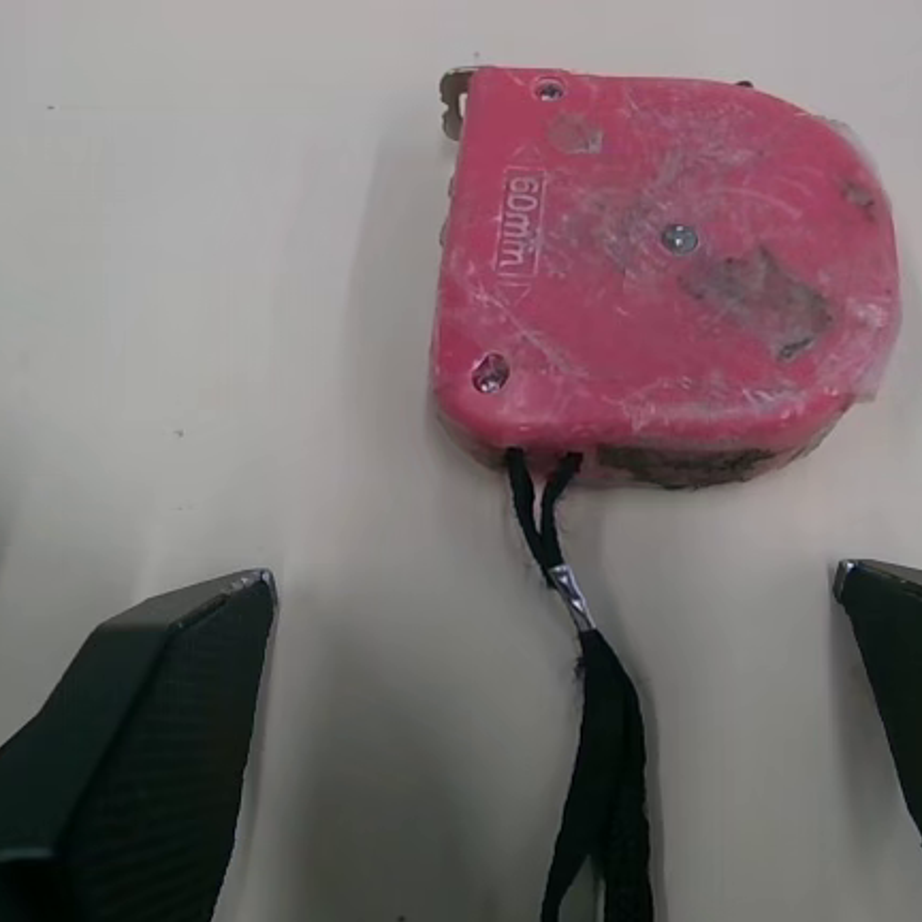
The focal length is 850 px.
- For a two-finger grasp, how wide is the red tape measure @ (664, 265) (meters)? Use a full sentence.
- Edge to edge, the red tape measure @ (664, 265) spans 0.057 m.
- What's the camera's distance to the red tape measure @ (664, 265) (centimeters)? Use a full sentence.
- The range from the camera to the red tape measure @ (664, 265) is 10.5 cm.
